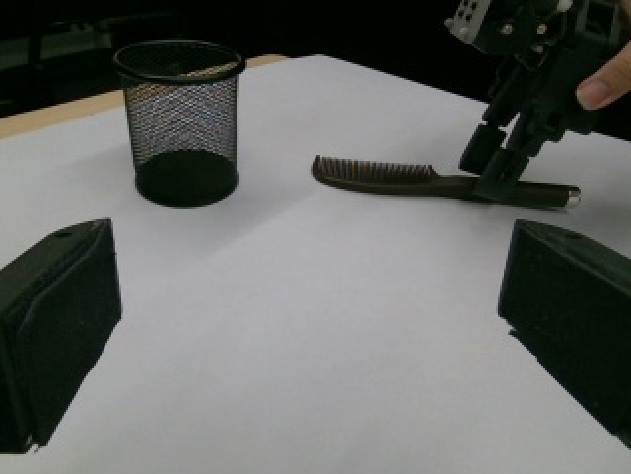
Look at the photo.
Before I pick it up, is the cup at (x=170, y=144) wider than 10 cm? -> no
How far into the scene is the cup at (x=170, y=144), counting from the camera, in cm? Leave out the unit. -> 29.6
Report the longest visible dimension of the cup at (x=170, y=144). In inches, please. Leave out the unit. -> 5.0
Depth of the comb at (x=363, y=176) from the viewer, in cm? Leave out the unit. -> 37.3
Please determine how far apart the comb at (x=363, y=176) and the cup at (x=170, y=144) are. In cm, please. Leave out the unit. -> 16.6
